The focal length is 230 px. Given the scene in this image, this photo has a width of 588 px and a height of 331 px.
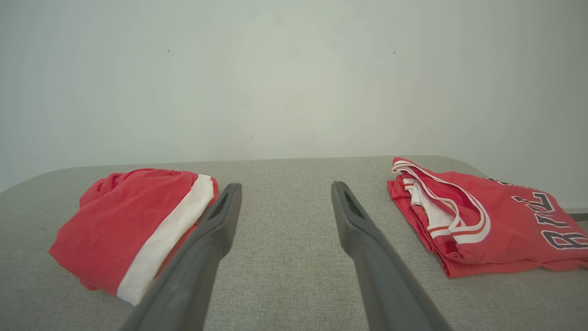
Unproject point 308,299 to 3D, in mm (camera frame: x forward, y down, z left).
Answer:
(210, 111, -12)

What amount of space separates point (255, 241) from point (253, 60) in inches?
19.33

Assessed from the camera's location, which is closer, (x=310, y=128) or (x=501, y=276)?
(x=501, y=276)

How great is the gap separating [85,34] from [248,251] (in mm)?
760

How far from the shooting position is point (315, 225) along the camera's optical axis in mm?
287

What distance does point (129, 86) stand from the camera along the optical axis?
618 mm

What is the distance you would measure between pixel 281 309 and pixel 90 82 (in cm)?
82.3

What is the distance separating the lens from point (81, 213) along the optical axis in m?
0.211

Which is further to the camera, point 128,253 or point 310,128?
point 310,128

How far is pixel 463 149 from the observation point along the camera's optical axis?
0.633 meters

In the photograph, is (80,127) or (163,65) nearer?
(163,65)

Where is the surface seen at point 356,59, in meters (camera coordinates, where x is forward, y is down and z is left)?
(0.554, -0.303, -0.151)

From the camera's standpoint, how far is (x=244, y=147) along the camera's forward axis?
26.77 inches

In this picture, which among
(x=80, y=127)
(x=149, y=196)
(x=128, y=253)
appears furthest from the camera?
(x=80, y=127)

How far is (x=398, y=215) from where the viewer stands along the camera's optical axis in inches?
11.67

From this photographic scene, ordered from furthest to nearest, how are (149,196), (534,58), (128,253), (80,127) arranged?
(80,127)
(534,58)
(149,196)
(128,253)

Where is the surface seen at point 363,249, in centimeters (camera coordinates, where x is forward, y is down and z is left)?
(7.5, 2.3, -2.3)

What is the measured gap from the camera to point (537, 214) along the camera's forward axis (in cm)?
25.1

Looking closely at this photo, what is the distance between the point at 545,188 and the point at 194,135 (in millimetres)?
1103

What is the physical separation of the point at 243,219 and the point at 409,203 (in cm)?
22.8

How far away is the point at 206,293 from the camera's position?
0.070 meters

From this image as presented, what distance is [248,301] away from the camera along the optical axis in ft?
0.688
